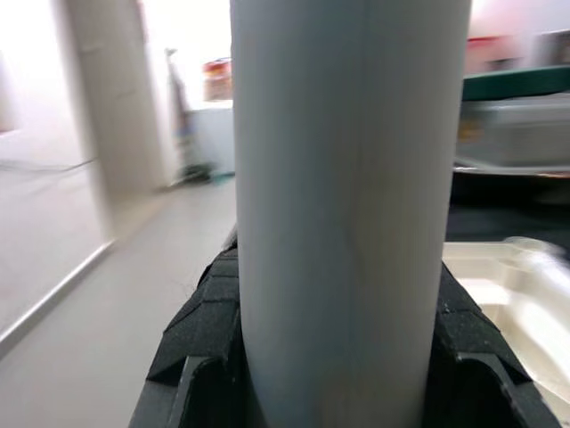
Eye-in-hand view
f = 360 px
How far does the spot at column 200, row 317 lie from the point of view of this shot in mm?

63

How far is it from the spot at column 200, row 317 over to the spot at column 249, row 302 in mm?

10

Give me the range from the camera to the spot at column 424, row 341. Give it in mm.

59

